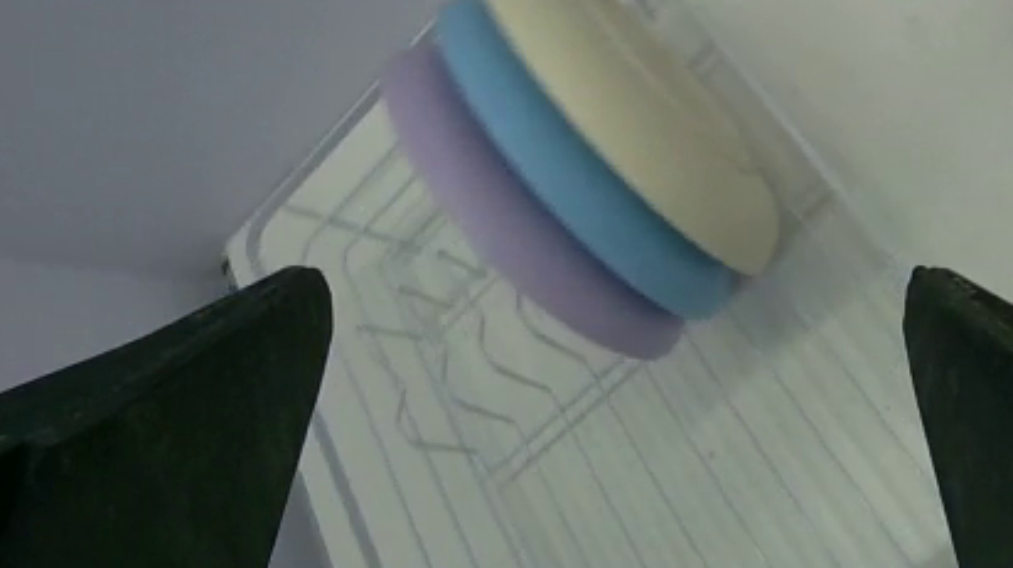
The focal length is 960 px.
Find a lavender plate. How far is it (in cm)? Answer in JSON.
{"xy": [500, 215], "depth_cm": 38.3}
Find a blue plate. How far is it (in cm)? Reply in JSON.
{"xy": [542, 148], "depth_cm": 37.2}
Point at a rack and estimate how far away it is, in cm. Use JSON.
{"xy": [679, 554], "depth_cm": 51.0}
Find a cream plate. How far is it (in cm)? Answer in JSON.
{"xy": [635, 104], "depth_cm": 37.7}
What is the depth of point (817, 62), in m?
0.531
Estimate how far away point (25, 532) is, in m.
0.079
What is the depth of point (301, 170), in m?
0.729
